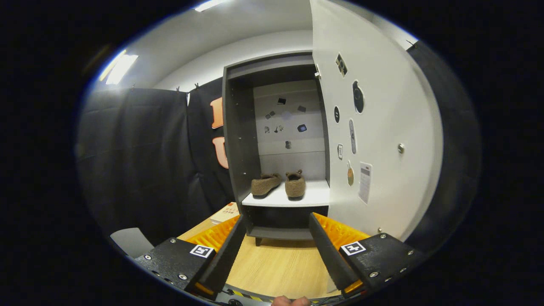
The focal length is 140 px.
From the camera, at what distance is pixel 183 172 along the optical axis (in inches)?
39.87

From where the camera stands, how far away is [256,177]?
2.160 ft

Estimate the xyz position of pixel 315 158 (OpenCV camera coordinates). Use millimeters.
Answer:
(196, -2, 671)

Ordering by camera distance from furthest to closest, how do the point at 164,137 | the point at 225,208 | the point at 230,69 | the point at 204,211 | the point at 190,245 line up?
the point at 204,211
the point at 164,137
the point at 225,208
the point at 230,69
the point at 190,245

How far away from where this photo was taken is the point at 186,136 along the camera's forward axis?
1075mm

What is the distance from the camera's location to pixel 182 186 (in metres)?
0.980

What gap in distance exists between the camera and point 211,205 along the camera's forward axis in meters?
1.120

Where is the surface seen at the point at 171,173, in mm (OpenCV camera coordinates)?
(-879, 140, 918)

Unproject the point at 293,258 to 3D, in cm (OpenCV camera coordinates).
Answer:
(7.3, 49.6, 44.8)

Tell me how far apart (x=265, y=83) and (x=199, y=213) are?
126.7cm

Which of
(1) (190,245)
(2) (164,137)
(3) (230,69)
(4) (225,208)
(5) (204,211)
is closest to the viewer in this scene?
(1) (190,245)

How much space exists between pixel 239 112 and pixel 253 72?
20.2cm

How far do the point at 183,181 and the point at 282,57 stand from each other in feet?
4.002

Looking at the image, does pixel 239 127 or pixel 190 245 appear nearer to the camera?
pixel 190 245

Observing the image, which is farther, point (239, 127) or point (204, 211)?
point (204, 211)

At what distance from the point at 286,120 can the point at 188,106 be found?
1071 mm

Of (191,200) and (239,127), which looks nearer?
(239,127)

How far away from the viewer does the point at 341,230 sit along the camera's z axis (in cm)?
10.1

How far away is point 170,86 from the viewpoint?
126.1 cm

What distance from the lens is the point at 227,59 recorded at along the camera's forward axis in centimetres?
104.4

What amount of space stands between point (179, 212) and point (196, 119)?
0.972 m

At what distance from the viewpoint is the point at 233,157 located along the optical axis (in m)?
0.483

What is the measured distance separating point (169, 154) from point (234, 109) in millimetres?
866
